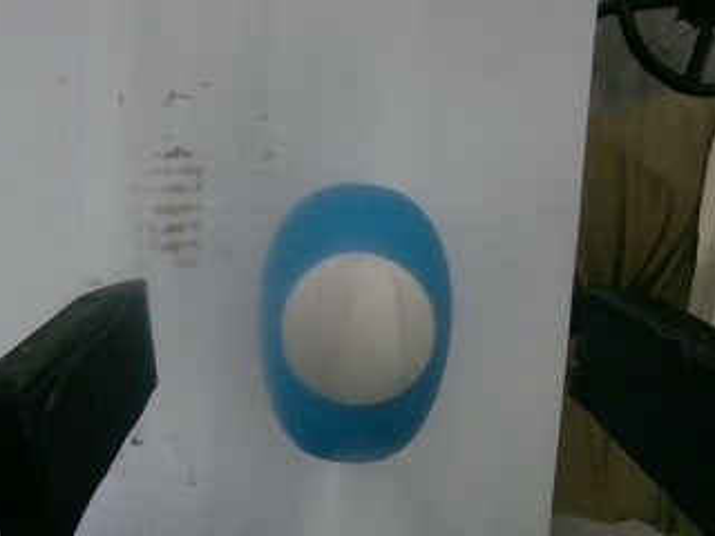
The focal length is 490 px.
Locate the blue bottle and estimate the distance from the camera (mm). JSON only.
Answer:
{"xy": [354, 324], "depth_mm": 96}

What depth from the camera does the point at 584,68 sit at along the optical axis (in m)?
0.292

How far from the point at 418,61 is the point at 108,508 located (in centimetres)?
33.5

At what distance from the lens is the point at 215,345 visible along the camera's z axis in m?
0.291

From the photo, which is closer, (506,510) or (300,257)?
(300,257)

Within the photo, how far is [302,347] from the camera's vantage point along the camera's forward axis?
10.1cm

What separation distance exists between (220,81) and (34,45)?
0.117m

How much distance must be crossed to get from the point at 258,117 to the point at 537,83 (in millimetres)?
164

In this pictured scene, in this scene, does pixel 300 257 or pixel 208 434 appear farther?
pixel 208 434

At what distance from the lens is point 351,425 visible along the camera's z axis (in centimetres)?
12.2

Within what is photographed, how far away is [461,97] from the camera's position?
29.0 cm

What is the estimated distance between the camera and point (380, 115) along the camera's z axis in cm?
28.8

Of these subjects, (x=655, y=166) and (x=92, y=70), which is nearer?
(x=92, y=70)

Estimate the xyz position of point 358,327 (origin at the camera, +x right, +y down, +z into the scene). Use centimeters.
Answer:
(0.0, 1.2, 9.6)

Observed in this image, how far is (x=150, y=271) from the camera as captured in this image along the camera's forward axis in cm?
28.7

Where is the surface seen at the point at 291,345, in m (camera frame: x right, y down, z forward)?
(-0.014, 0.016, 0.103)

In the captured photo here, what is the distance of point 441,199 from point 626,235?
0.210 m

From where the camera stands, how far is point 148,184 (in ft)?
0.933
